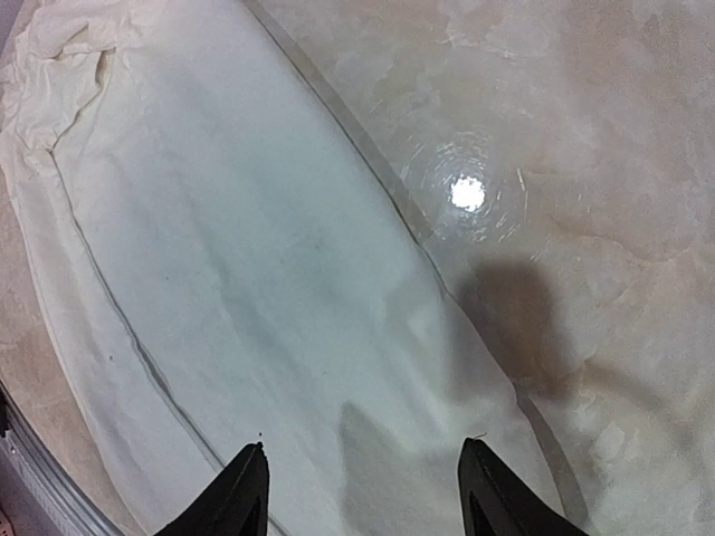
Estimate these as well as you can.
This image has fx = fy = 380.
Estimate the true distance between the surface at (598, 98) and the surface at (193, 165).
A: 10.2 centimetres B: 35.2 centimetres C: 18.9 centimetres
C
Estimate the true distance between the surface at (680, 314) and the surface at (162, 84).
A: 13.4 centimetres B: 60.5 centimetres C: 28.5 centimetres
C
Estimate the true distance between the surface at (129, 276) and the surface at (337, 360).
A: 13.8 centimetres B: 7.9 centimetres
A
Give me the range from the camera to the surface at (193, 165).
A: 17.9 centimetres B: 26.3 centimetres
A
